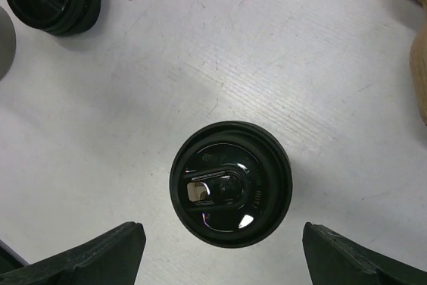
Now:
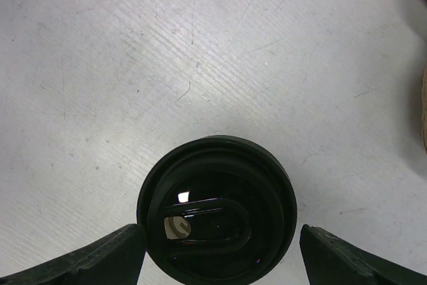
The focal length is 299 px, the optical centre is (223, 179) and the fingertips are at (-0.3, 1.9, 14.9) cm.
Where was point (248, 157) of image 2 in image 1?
[250, 135]
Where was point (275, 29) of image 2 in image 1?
[281, 47]
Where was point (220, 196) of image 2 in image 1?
[225, 163]
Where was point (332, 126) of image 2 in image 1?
[342, 119]
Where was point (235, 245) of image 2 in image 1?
[237, 204]
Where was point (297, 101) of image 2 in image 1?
[306, 102]
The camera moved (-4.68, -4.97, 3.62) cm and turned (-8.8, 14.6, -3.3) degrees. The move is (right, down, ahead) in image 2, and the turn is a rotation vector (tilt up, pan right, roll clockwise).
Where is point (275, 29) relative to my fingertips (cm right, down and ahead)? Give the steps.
In image 1: (281, 47)
Lens distortion: small
With the camera's turn undone = (281, 47) rotated by (8.8, -14.6, 3.3) degrees = (215, -7)
Shift in x = 215 - 275 = -60 px
Pixels from centre = 215 - 223 = -8 px
Depth = (focal length * move right - pixels from centre * move ahead) / shift = (299 * (-4.68) - (-8) * 3.62) / (-60) = (-1399.32 - (-28.96)) / (-60) = -1370.36 / (-60) = 22.8 cm
Right of the camera = (x - centre x) * depth / focal length = (275 - 223) * 22.8 / 299 = 4.0 cm
Down from the camera = (y - centre y) * depth / focal length = (29 - 179) * 22.8 / 299 = -11.4 cm
Offset = (right, down, depth) - fingertips = (4.0, -11.4, 22.8) - (-0.3, 1.9, 14.9) = (4.3, -13.3, 7.9) cm
If I closed now, would that point be between the fingertips? no
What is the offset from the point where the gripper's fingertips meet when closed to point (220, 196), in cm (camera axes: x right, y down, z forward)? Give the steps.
In image 1: (225, 163)
Lens distortion: small
With the camera's turn undone = (225, 163) rotated by (8.8, -14.6, 3.3) degrees = (149, 113)
Shift in y = 113 - 196 = -83 px
Pixels from centre = 113 - 179 = -66 px
Depth = (focal length * move down - pixels from centre * move ahead) / shift = (299 * (-4.97) - (-66) * 3.62) / (-83) = (-1486.03 - (-238.92)) / (-83) = -1247.11 / (-83) = 15.0 cm
Right of the camera = (x - centre x) * depth / focal length = (220 - 223) * 15.0 / 299 = -0.2 cm
Down from the camera = (y - centre y) * depth / focal length = (196 - 179) * 15.0 / 299 = 0.9 cm
Offset = (right, down, depth) - fingertips = (-0.2, 0.9, 15.0) - (-0.3, 1.9, 14.9) = (0.1, -1.0, 0.1) cm
If I closed now, would that point be between the fingertips? maybe
